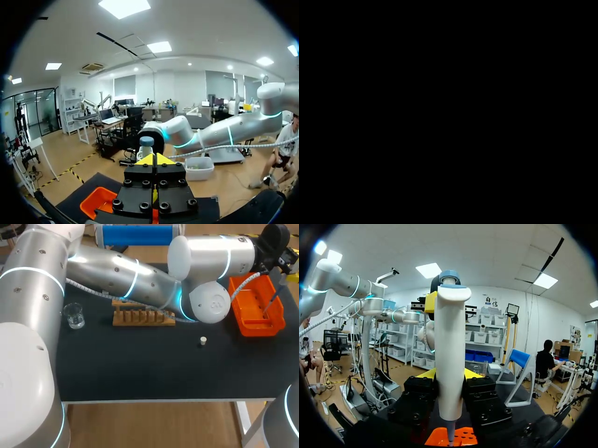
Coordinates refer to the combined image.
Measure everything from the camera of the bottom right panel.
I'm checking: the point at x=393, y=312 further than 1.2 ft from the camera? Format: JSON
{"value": true}
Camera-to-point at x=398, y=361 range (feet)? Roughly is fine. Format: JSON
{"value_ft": 9}
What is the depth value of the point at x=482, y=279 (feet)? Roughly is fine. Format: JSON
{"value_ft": 7}
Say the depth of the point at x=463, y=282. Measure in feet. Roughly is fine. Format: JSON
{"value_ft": 9}
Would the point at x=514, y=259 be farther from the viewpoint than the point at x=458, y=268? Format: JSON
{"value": false}
